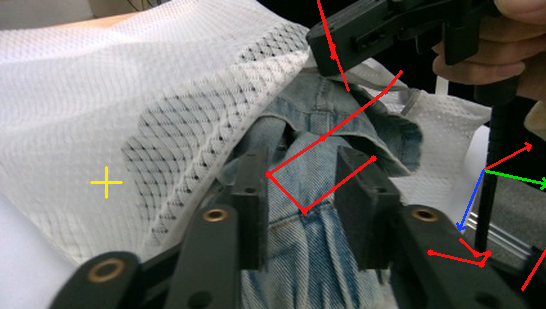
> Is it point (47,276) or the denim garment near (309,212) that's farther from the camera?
point (47,276)
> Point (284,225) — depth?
~13.3 centimeters
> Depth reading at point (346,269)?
~12.4 centimeters
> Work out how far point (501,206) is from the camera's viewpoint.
~126.7 centimeters
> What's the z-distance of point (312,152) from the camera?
~16.1 centimeters
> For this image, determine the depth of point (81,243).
~16.7 centimeters
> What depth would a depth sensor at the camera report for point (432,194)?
~26.4 centimeters
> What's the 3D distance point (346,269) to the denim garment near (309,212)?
~3.0 centimeters
